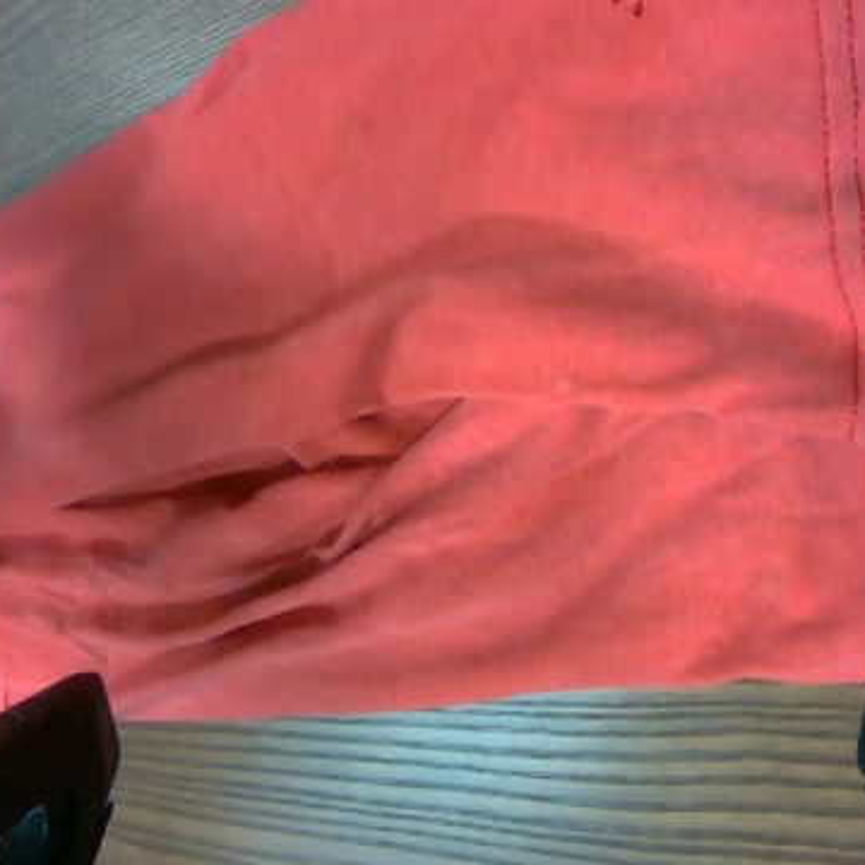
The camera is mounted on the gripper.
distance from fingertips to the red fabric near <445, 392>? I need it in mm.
~138 millimetres
